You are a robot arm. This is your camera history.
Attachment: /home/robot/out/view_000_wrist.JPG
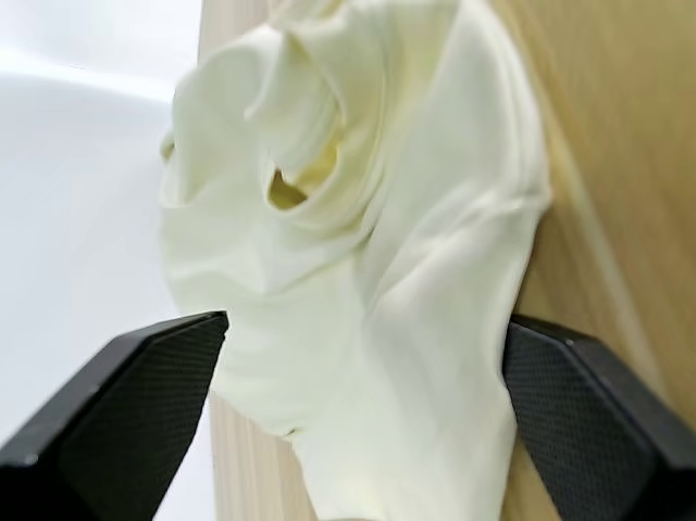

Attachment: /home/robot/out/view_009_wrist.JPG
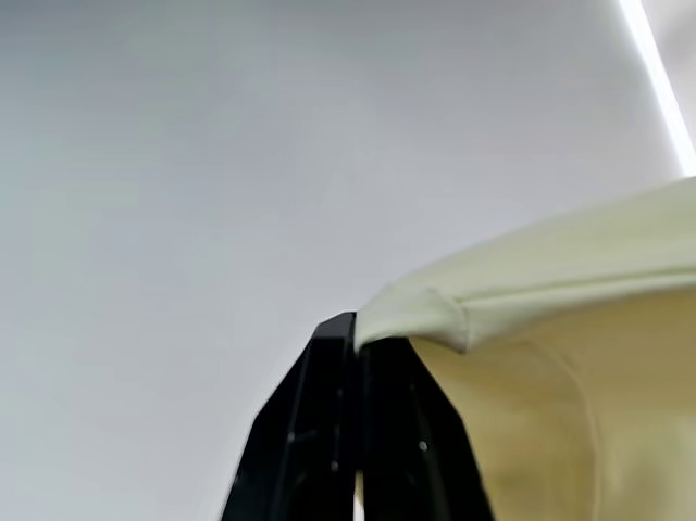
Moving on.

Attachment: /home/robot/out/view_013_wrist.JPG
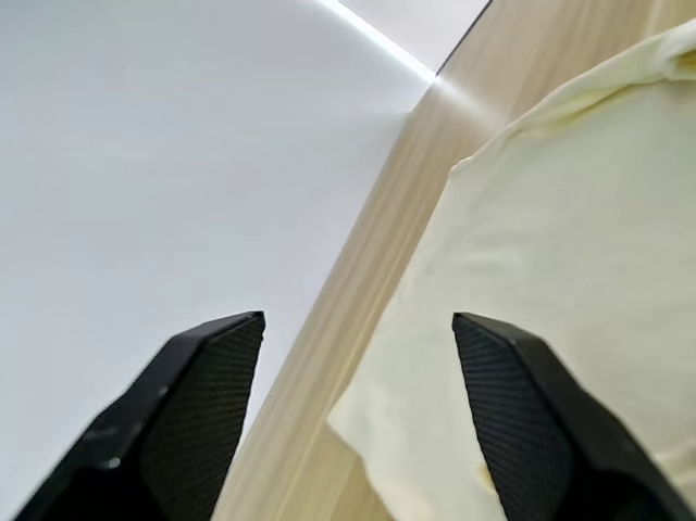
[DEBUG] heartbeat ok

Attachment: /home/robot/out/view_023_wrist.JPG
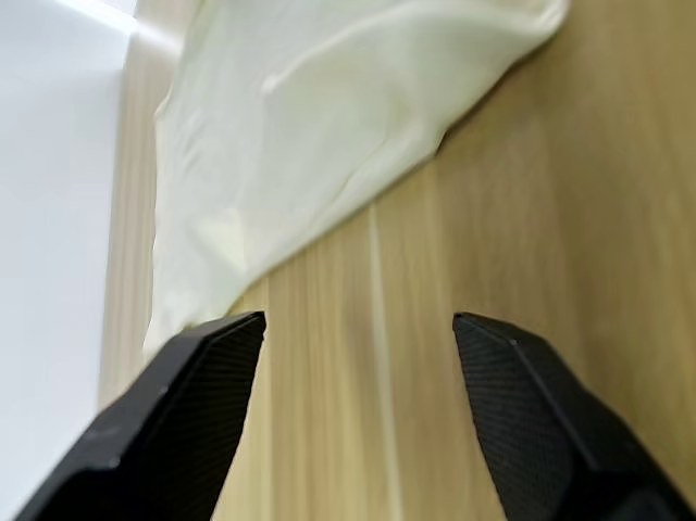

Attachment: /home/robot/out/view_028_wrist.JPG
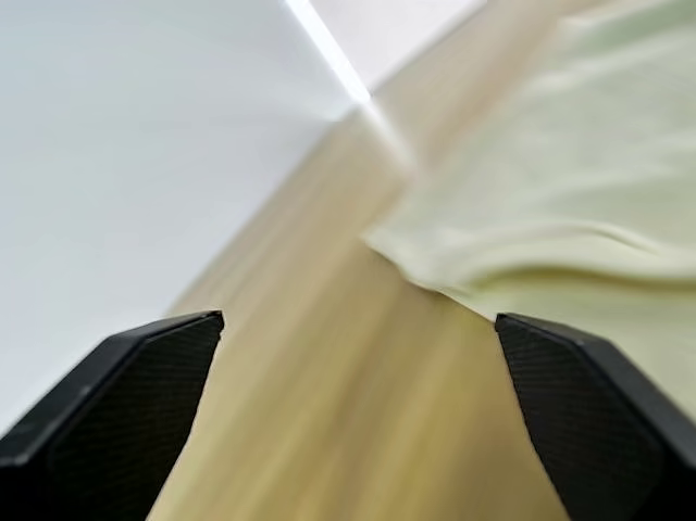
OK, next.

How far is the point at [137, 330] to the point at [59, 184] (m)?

0.500 metres or so.

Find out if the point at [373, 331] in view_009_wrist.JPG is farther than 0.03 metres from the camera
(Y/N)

Y

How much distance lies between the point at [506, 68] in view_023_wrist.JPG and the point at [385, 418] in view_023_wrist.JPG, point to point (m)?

About 0.130 metres.

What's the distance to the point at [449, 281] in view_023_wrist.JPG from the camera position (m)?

Around 0.117 metres.

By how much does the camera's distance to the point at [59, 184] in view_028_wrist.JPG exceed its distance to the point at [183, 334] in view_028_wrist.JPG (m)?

Close to 0.342 metres.

